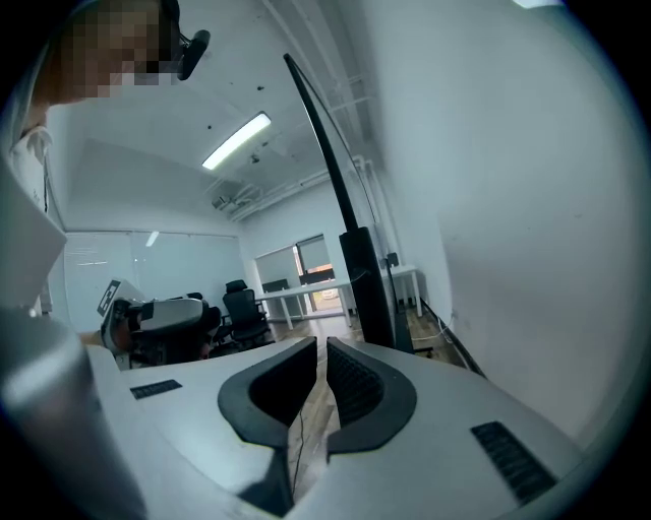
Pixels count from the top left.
line length the spot at (442, 239) to the spot at (451, 170) (meters): 0.7
the spot at (202, 142) distance from lens (meters): 2.0
the spot at (374, 205) depth (meters): 2.8
sensor-to-spot at (442, 239) distance (meters): 1.2
estimated 3D distance, the spot at (322, 318) to the spot at (232, 316) (meters): 1.9
the spot at (232, 316) depth (meters): 2.2
the spot at (303, 154) depth (meters): 3.0
distance camera to the spot at (322, 318) (meters): 3.3
